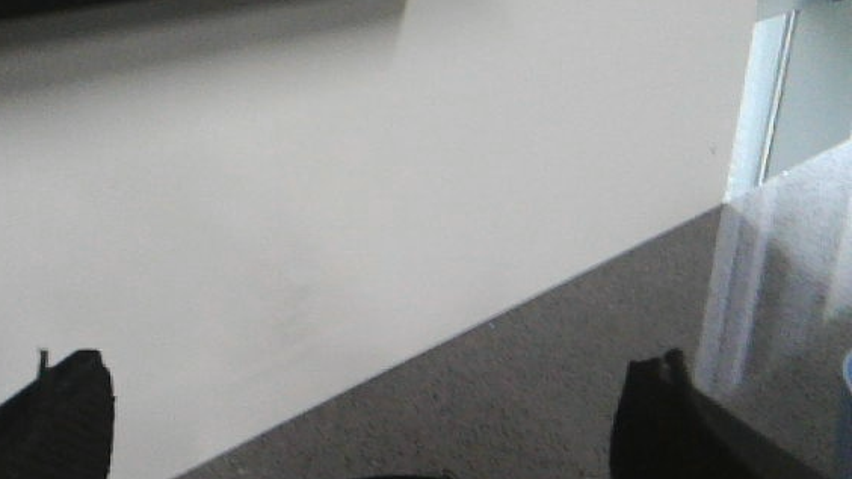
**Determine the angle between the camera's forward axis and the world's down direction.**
57°

